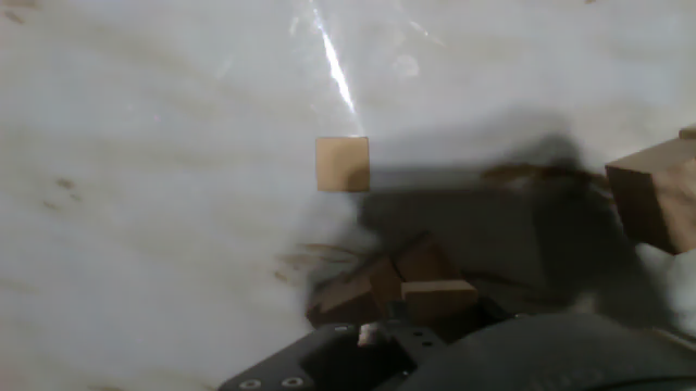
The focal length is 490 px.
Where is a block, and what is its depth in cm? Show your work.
Location: (342, 151)
Edges: (342, 138), (342, 191)
Size in the image = 191 - 138 = 53 px
Physical size ≈ 3.0 cm
Depth = focal length · physical size / size in the image = 490 · 3.0 / 53 = 27.7 cm
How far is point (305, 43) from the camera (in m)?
0.297
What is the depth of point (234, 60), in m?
0.297
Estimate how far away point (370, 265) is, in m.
0.307
